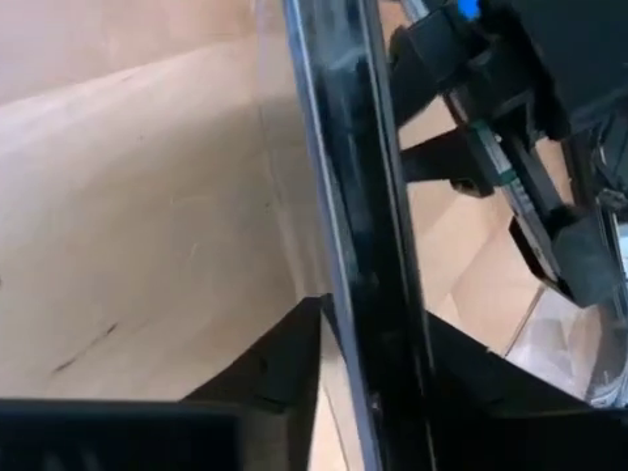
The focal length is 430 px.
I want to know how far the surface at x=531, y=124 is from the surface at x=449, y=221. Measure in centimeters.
About 15.7 cm
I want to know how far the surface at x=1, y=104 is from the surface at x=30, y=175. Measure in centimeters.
About 2.2 cm
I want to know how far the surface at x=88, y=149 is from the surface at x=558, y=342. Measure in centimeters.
About 47.1 cm
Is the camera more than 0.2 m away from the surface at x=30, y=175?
No
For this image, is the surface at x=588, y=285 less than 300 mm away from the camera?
Yes
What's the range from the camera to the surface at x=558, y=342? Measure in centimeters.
About 44.4 cm
